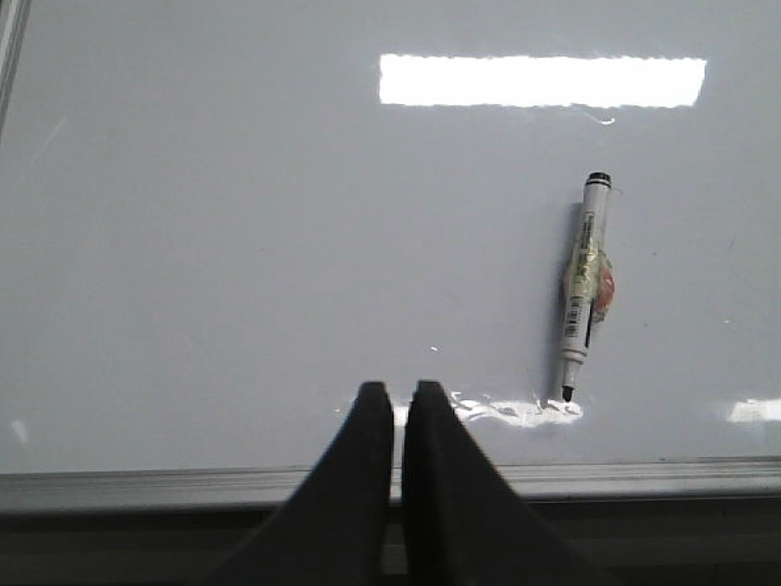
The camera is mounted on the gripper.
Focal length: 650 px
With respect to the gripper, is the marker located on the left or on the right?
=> Right
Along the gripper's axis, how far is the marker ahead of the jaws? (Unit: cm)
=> 23.9 cm
